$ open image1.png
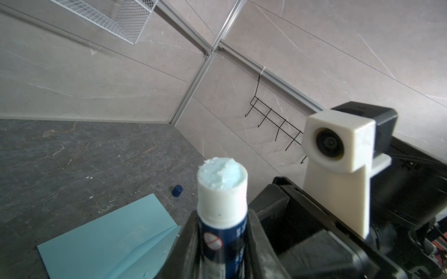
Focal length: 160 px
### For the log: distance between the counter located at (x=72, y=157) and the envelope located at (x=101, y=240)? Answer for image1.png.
8.5 inches

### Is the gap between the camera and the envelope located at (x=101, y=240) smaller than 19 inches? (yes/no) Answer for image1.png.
yes

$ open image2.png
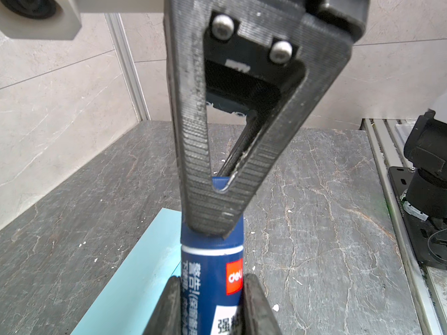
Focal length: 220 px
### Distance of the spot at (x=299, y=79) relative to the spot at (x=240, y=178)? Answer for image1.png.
27.6 inches

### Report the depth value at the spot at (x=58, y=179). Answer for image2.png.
22.4 inches

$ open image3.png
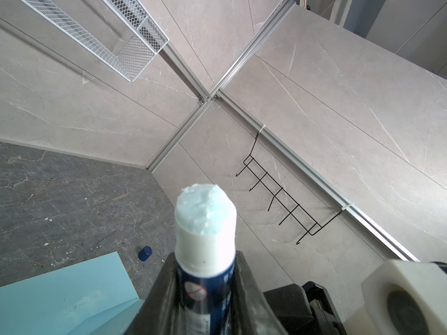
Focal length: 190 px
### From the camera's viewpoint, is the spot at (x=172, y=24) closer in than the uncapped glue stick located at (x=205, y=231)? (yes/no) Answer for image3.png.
no

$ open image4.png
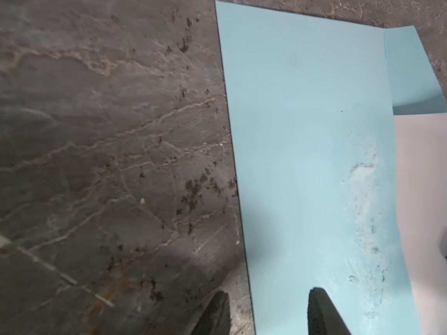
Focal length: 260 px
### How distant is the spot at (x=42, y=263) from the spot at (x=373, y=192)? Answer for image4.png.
6.3 inches

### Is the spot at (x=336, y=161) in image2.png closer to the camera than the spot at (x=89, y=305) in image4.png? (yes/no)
no

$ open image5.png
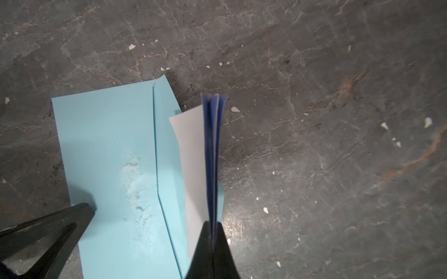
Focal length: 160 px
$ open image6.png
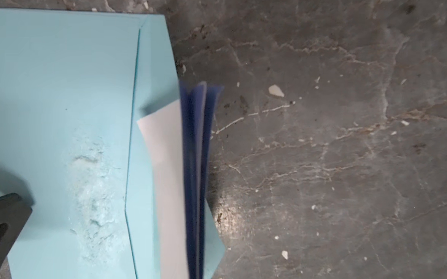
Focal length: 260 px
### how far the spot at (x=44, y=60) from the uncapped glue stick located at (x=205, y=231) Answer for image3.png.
21.3 inches

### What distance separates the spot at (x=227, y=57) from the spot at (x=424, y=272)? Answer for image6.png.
7.6 inches

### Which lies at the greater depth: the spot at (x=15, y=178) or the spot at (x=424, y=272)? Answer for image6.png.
the spot at (x=424, y=272)

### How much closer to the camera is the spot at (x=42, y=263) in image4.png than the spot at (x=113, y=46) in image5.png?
3.0 inches

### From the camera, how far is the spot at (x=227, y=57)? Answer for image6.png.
5.6 inches

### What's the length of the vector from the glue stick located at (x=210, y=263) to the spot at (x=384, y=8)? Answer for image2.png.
25.3 inches

